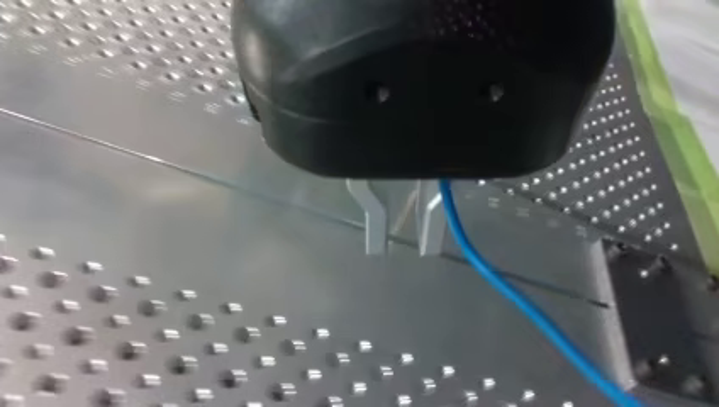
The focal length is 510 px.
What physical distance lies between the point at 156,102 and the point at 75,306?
0.133 m

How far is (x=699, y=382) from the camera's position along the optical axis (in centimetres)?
27.1

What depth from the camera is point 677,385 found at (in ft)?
0.871

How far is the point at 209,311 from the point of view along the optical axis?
0.221 m

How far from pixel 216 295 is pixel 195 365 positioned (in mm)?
33

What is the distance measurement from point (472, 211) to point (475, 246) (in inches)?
1.10

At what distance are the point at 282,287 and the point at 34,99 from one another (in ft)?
0.541

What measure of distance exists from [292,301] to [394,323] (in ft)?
0.162

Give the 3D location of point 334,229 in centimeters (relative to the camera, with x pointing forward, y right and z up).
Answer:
(27.1, -1.6, -0.5)

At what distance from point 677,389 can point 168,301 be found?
9.94 inches

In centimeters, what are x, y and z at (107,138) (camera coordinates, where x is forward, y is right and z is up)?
(26.5, -13.2, 4.2)

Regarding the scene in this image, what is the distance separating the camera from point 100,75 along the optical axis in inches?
11.54

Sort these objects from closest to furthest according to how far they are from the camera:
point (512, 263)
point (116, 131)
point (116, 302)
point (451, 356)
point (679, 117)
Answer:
point (116, 302)
point (451, 356)
point (116, 131)
point (512, 263)
point (679, 117)

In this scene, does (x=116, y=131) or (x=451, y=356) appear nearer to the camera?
(x=451, y=356)

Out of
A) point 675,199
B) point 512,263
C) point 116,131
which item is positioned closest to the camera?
point 116,131

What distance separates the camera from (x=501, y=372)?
244 mm

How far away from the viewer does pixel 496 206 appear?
32.2 cm

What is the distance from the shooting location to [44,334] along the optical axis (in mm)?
196

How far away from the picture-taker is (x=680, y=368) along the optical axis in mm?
274

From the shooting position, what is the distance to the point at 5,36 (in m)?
0.291

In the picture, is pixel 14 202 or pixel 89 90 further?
pixel 89 90

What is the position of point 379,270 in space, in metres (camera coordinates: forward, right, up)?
(0.262, 0.007, -0.026)
